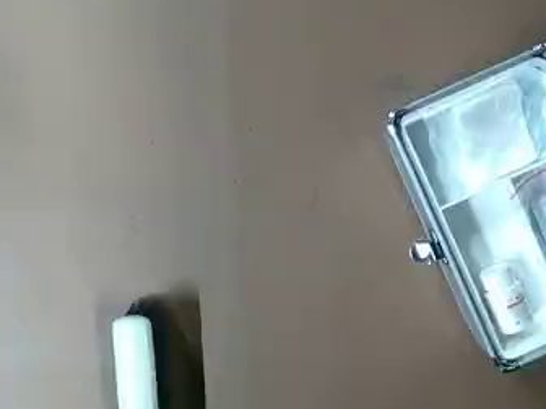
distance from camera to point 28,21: 0.692 m
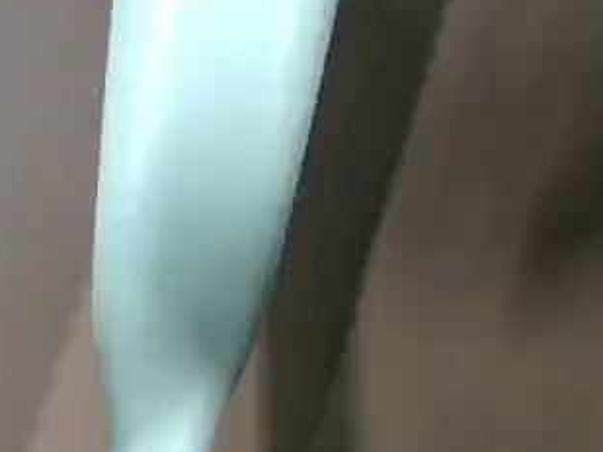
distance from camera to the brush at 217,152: 0.136 m
